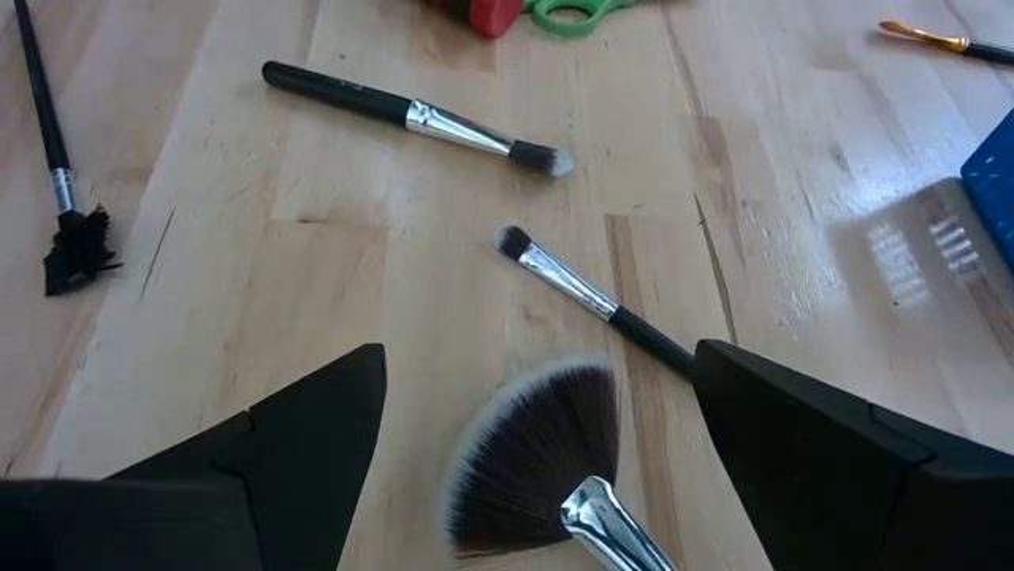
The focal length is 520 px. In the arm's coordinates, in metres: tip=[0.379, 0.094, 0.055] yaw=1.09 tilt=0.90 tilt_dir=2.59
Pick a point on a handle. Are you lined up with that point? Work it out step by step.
Handle: pixel (336, 92)
Spot straight below the gripper: (525, 433)
Gap right in the image ≈ -0.078 m
Gap up in the image ≈ 0.139 m
Image right, in the arm's axes = (cos(yaw), sin(yaw)) = (cos(1.09), sin(1.09)) = (0.462, 0.887)
Image up, in the arm's axes = (-sin(yaw), cos(yaw)) = (-0.887, 0.462)
Move = gap right × image right + gap up × image up = -0.078 × (0.462, 0.887) + 0.139 × (-0.887, 0.462) = (-0.159, -0.005) m
Goal = tip + move = (0.379, 0.094) + (-0.159, -0.005) = (0.220, 0.089) m
Distance to move = √((-0.159)² + (-0.005)²) = 0.159 m
Lined up (within 0.02 m)? 0.159 ≥ 0.02, so no
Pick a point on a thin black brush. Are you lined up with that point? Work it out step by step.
Thin black brush: pixel (75, 262)
Spot straight below the gripper: (525, 433)
Gap right in the image ≈ -0.147 m
Gap up in the image ≈ 0.051 m
Image right, in the arm's axes = (cos(yaw), sin(yaw)) = (cos(1.09), sin(1.09)) = (0.462, 0.887)
Image up, in the arm's axes = (-sin(yaw), cos(yaw)) = (-0.887, 0.462)
Move = gap right × image right + gap up × image up = -0.147 × (0.462, 0.887) + 0.051 × (-0.887, 0.462) = (-0.113, -0.107) m
Goal = tip + move = (0.379, 0.094) + (-0.113, -0.107) = (0.266, -0.013) m
Distance to move = √((-0.113)² + (-0.107)²) = 0.156 m
Lined up (within 0.02 m)? 0.156 ≥ 0.02, so no
